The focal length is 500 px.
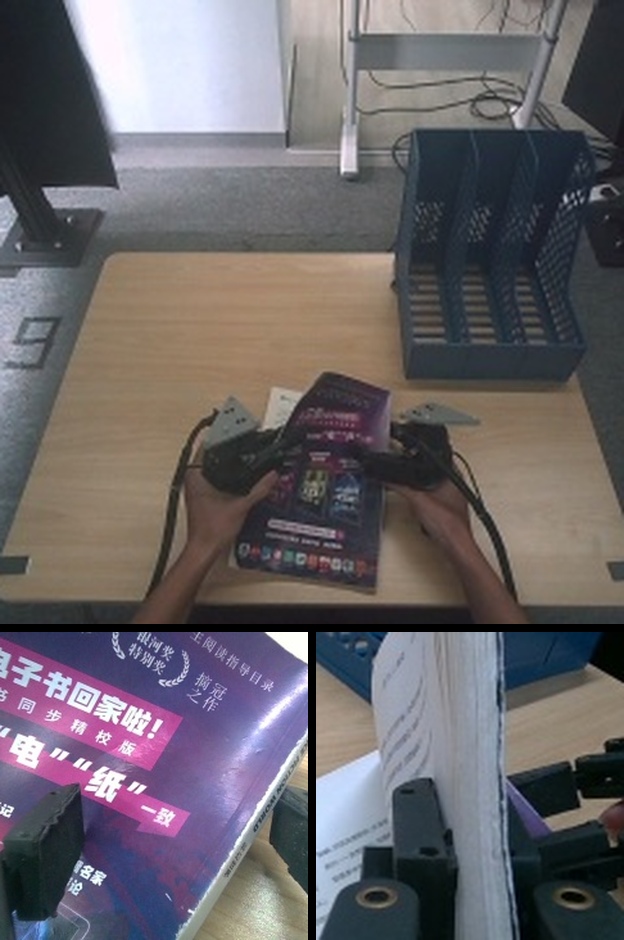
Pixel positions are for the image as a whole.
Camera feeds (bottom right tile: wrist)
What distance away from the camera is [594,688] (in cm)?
46.6

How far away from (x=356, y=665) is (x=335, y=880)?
0.580ft

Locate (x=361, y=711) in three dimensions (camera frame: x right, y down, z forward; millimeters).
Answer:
(-71, -48, 326)

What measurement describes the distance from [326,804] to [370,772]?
1.28 inches

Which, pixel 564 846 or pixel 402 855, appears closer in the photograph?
pixel 402 855

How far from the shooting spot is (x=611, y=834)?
0.239m

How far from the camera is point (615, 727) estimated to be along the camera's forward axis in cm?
41.8

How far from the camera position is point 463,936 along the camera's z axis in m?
0.079

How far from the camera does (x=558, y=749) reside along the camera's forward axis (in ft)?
1.196

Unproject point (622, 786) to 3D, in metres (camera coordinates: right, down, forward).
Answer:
(0.068, 0.001, 0.237)

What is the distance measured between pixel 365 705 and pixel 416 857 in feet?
0.886

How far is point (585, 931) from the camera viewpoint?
0.067 metres

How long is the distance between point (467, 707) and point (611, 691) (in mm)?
421

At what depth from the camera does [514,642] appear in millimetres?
378

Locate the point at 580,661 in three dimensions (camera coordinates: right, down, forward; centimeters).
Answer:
(9.9, -11.3, 48.4)

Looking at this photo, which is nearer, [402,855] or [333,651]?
[402,855]

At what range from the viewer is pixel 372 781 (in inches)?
10.12

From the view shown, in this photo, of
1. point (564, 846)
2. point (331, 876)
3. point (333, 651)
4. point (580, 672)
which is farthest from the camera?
point (580, 672)

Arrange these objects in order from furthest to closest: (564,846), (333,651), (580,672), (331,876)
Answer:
(580,672) > (333,651) > (331,876) > (564,846)

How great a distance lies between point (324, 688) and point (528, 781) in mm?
168

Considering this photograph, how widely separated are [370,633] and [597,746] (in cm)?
18.0

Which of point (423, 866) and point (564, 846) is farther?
point (564, 846)

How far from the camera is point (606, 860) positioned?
0.171 m
